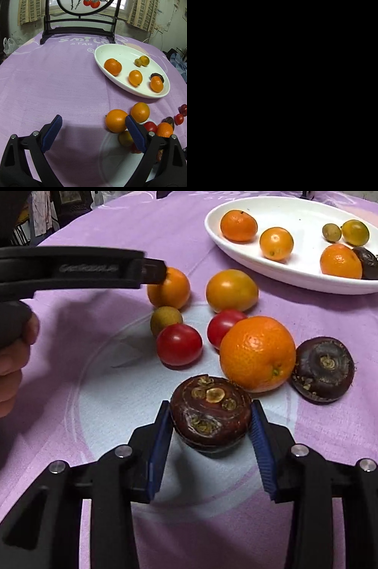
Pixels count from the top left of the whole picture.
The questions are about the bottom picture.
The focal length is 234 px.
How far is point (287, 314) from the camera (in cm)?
18.6
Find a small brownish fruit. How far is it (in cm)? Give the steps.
Position in the image: (166, 319)
Endpoints: (150, 326), (178, 310)
Size in the image = √((178 - 150)² + (326 - 310)²) = 32 px
Actual size ≈ 2.4 cm
Distance from the camera = focal length · actual size / size in the image = 234 · 2.4 / 32 = 17.6 cm
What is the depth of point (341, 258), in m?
0.18
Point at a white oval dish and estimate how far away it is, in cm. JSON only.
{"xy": [307, 279], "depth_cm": 16.9}
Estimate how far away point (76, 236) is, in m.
0.34
